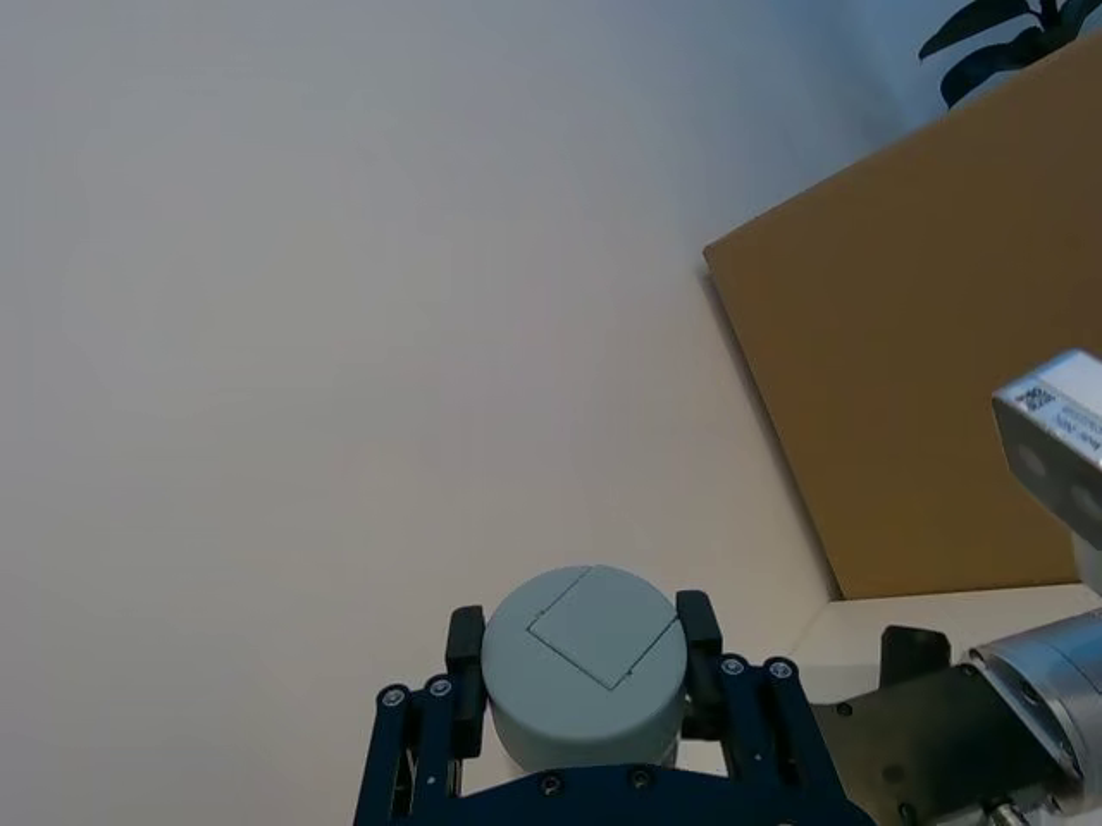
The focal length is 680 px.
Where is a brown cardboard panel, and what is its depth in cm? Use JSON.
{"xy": [930, 381], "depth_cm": 76.6}
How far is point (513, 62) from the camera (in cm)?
76.5
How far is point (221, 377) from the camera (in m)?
0.481
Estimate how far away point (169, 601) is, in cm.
42.5
